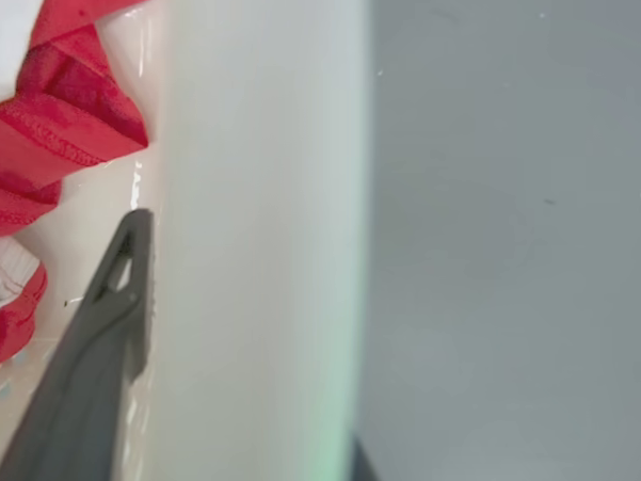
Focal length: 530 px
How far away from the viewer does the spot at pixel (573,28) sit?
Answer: Around 20.2 centimeters
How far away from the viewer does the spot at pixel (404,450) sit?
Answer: Around 24.4 centimeters
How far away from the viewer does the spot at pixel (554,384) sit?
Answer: Around 24.6 centimeters
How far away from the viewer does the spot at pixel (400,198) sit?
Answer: Around 21.5 centimeters
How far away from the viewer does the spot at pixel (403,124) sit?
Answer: Around 20.5 centimeters
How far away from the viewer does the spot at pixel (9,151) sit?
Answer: Around 15.7 centimeters
